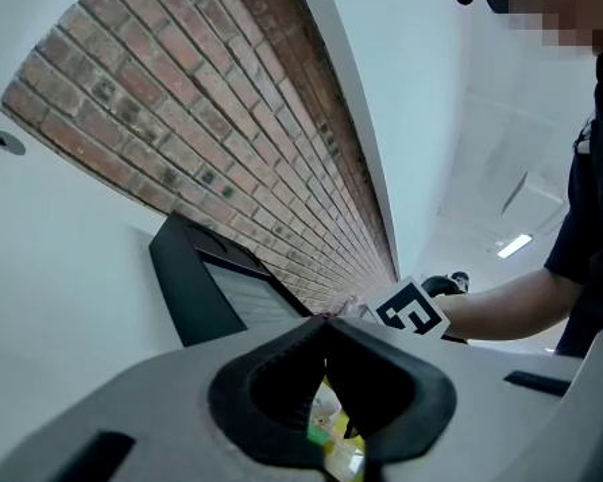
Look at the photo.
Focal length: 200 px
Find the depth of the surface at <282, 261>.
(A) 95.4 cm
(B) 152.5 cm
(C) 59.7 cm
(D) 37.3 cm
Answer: A
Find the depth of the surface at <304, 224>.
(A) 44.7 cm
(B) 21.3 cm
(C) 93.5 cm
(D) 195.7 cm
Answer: C
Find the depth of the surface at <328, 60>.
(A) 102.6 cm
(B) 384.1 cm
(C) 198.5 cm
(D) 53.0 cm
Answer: D
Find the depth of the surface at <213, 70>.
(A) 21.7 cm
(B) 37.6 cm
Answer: B
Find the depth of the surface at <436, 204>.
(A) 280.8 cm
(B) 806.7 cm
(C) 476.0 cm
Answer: A
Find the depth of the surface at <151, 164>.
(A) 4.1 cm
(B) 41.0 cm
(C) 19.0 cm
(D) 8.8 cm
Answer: B
